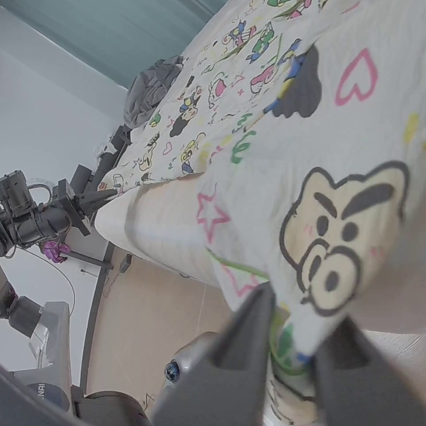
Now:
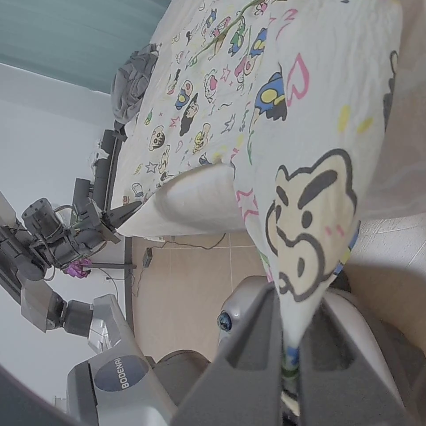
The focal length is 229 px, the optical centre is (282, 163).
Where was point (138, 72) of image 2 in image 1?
[158, 81]
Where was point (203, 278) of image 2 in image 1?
[172, 304]
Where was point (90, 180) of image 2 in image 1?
[91, 170]
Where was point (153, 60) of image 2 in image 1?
[176, 72]
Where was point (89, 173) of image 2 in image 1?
[93, 163]
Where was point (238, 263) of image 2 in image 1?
[208, 307]
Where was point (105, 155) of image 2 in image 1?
[112, 150]
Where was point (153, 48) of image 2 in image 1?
[179, 60]
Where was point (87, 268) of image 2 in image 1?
[64, 255]
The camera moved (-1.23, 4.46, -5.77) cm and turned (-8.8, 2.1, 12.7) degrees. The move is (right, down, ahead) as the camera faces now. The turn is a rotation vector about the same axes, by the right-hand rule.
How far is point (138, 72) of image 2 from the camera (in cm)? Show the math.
In image 1: (158, 81)
Lens distortion: too large to triangulate
Depth by eye ≈ 88.1 cm
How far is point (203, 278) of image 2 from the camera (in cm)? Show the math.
In image 1: (172, 304)
Lens distortion: too large to triangulate
Depth by eye ≈ 109.1 cm
